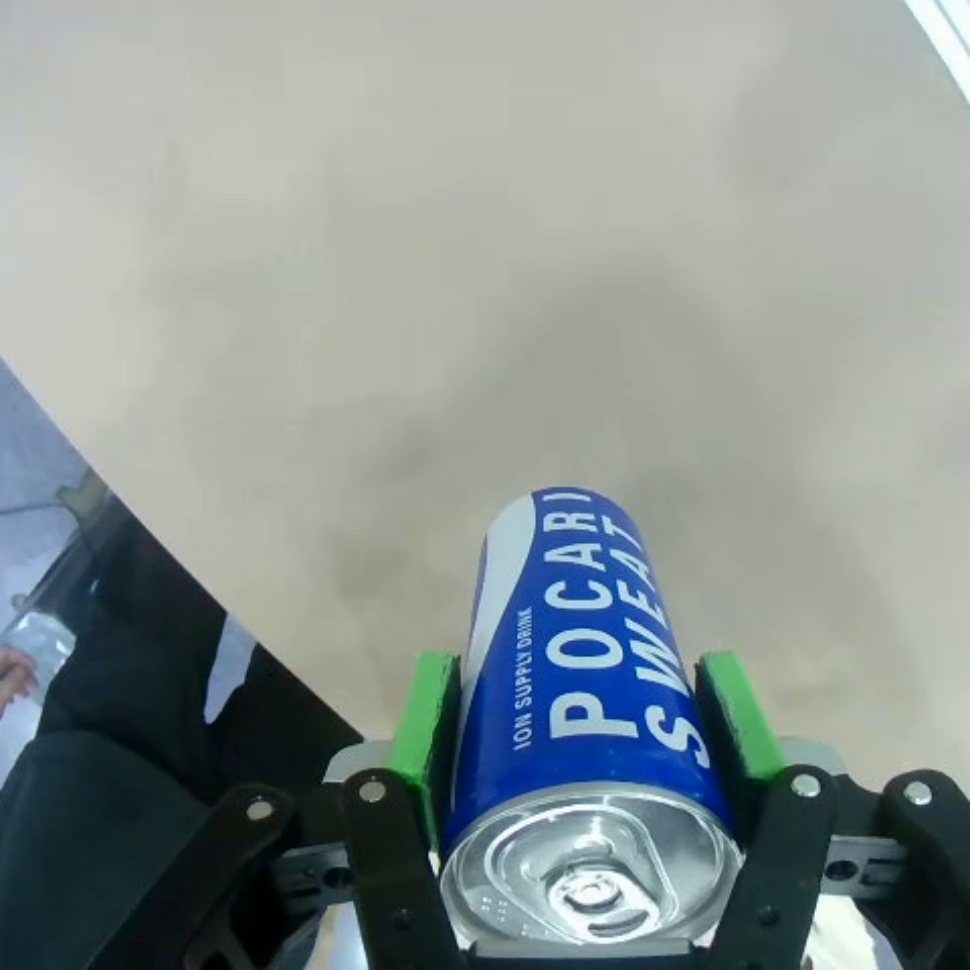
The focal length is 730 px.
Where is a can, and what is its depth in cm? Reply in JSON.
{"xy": [589, 817], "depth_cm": 10.0}
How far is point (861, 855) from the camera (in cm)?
9.1
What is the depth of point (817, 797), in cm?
9.5
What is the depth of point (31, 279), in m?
0.398
